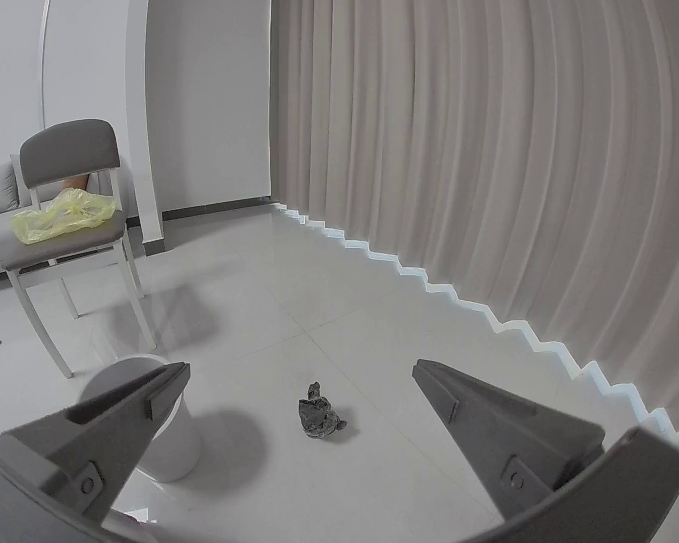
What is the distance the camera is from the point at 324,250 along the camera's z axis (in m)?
1.510

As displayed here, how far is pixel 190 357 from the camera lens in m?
0.698

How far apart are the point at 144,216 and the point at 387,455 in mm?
1620

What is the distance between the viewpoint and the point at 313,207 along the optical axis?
1.840m

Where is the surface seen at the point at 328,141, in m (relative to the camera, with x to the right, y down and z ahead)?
(-0.058, -0.906, 1.559)

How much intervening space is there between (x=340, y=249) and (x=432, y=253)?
0.571 m

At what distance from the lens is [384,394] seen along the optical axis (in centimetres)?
68.9

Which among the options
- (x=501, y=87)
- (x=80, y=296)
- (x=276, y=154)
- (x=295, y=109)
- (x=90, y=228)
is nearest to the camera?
(x=90, y=228)

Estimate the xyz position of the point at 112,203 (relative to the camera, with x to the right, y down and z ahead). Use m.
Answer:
(-0.681, -0.192, 0.521)

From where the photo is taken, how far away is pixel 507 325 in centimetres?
95.1

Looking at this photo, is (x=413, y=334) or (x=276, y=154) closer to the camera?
(x=413, y=334)

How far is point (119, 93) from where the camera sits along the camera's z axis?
1.083 metres

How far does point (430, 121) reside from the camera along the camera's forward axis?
3.189 feet

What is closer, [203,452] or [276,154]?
[203,452]

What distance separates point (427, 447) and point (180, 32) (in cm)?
288.5

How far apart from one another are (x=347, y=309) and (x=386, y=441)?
0.546 metres

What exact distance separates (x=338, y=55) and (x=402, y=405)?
1.820 meters

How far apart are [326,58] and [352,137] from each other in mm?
663

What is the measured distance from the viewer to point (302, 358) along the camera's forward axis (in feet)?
2.556

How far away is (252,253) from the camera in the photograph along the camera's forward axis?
1.403m

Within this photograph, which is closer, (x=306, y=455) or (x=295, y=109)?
(x=306, y=455)

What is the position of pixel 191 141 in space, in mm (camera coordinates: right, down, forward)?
(-1243, -1106, 1645)

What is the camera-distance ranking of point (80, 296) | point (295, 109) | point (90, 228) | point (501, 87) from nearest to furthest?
point (90, 228), point (501, 87), point (80, 296), point (295, 109)
